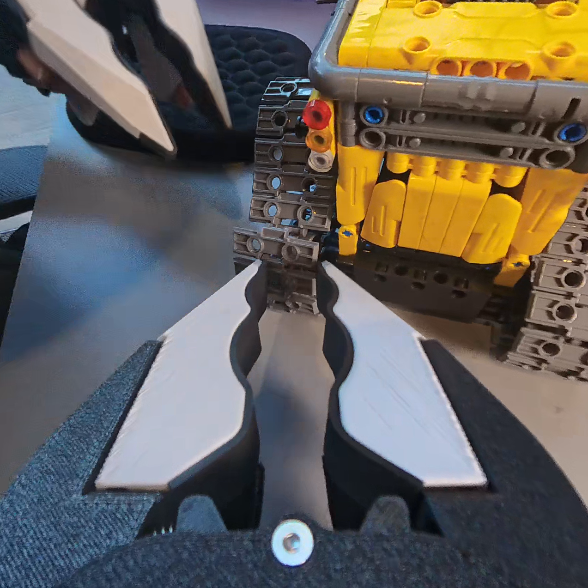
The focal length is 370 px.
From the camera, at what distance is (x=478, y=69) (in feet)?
0.30

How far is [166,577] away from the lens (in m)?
0.05

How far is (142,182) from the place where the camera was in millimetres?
258

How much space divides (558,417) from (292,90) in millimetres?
175

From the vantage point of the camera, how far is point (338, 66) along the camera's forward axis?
96 millimetres

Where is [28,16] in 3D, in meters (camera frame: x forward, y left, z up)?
(0.140, 0.098, 0.102)

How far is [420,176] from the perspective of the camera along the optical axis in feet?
0.38

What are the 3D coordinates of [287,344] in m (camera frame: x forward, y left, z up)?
(0.188, 0.003, -0.025)

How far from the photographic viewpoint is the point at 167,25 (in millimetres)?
165

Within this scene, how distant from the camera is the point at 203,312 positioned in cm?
10.5

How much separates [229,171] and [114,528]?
0.23 meters

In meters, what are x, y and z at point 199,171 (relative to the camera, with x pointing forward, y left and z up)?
(0.255, 0.064, 0.083)

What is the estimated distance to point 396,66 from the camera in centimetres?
9.6

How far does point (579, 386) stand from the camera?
158 mm
